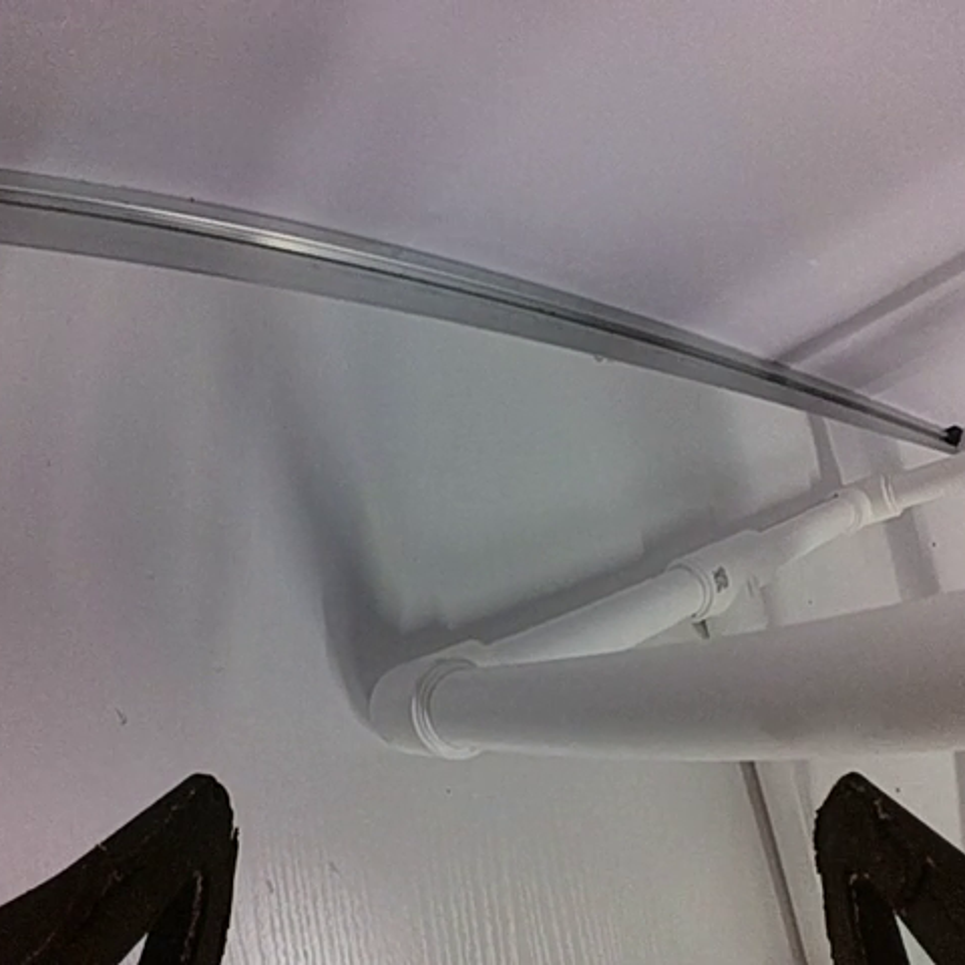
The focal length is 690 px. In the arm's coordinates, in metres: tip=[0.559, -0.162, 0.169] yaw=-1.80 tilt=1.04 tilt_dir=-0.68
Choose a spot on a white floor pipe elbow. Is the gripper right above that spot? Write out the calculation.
White floor pipe elbow: pixel (423, 706)
Where the gripper would land: (261, 779)
Gap right in the image ≈ 0.043 m
Gap up in the image ≈ 0.030 m
Image right, in the arm's axes = (cos(yaw), sin(yaw)) = (cos(-1.80), sin(-1.80)) = (-0.227, -0.974)
Image up, in the arm's axes = (-sin(yaw), cos(yaw)) = (0.974, -0.227)
Move = gap right × image right + gap up × image up = 0.043 × (-0.227, -0.974) + 0.030 × (0.974, -0.227) = (0.019, -0.049) m
Target = tip + move = (0.559, -0.162) + (0.019, -0.049) = (0.578, -0.211) m
Distance to move = √(0.019² + (-0.049)²) = 0.053 m
Lined up (within 0.02 m)? 0.053 ≥ 0.02, so no
